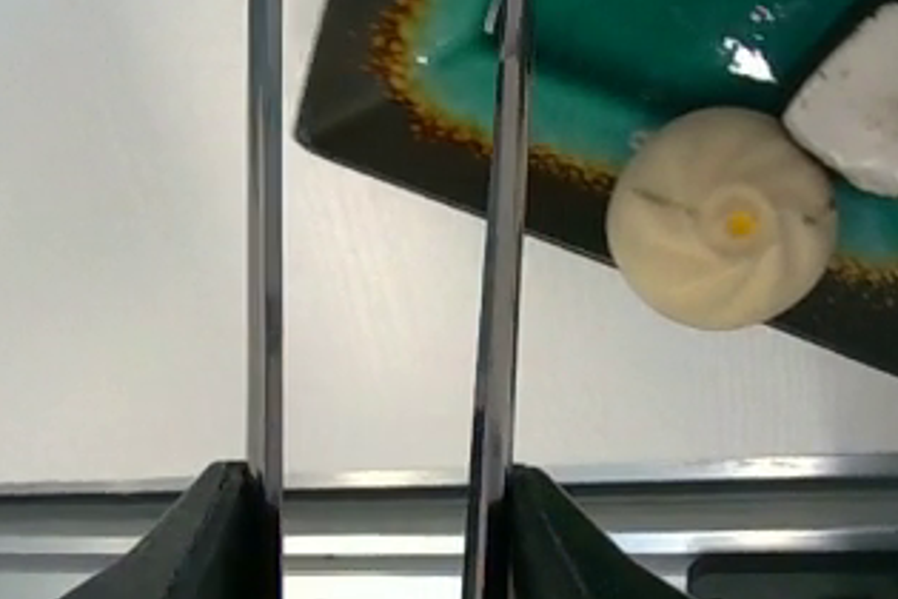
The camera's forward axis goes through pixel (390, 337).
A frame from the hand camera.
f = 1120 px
1. Assuming the axes x right, y down, z forward, what is the location of the round bun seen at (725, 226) in cm relative to the camera?
(8.4, -2.8, 28.1)
